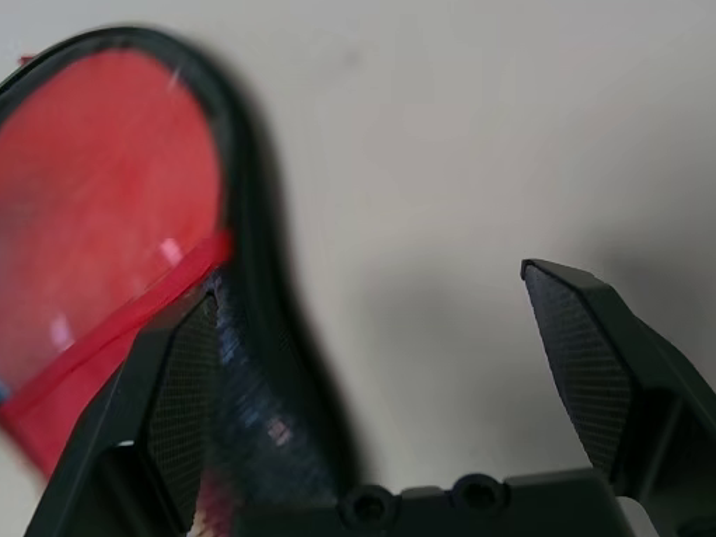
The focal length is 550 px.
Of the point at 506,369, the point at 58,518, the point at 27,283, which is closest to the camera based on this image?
the point at 58,518

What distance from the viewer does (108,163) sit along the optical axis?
246 millimetres

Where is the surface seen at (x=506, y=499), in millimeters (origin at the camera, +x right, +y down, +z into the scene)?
(18, 28, 67)

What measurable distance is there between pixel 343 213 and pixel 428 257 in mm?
39

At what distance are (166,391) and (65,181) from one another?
201mm

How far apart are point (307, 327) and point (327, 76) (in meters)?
0.10

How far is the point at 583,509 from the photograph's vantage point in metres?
0.06

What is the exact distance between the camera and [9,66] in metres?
0.30

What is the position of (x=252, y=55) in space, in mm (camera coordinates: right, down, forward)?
(-47, -95, 245)

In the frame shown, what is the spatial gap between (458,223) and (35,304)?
0.620ft

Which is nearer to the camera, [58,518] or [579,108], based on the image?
[58,518]

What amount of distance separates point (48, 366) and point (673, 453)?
9.33 inches

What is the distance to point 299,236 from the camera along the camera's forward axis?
0.722 feet

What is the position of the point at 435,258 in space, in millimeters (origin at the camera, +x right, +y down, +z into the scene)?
(28, -4, 198)

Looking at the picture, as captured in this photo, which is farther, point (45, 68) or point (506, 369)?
point (45, 68)

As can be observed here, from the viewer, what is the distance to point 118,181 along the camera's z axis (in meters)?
0.24

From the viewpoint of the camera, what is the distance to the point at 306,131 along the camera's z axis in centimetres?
22.8

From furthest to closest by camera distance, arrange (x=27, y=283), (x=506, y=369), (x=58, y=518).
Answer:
1. (x=27, y=283)
2. (x=506, y=369)
3. (x=58, y=518)

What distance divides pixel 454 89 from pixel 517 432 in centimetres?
12.6

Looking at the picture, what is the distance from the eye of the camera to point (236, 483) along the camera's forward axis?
0.20 meters

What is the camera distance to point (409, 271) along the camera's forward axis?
20.1cm

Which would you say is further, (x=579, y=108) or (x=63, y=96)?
(x=63, y=96)

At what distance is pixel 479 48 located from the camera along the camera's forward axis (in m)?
0.21
